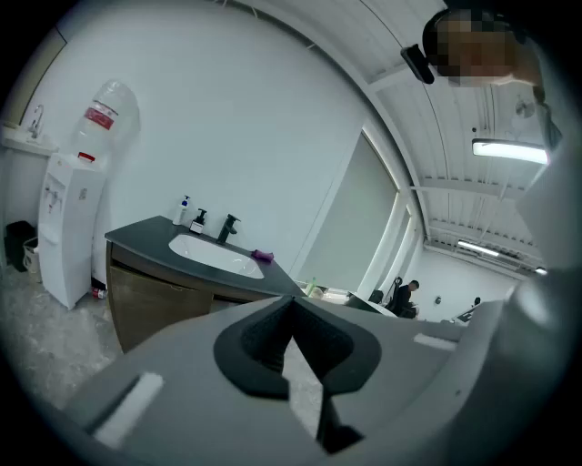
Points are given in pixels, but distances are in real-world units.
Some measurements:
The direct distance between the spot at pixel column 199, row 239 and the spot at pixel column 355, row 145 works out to 153 cm.
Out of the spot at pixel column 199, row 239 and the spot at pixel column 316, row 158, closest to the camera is the spot at pixel column 199, row 239.
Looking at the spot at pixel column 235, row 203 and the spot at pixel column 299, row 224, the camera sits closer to the spot at pixel column 235, row 203.
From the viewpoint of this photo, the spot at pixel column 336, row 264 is 162 cm away.
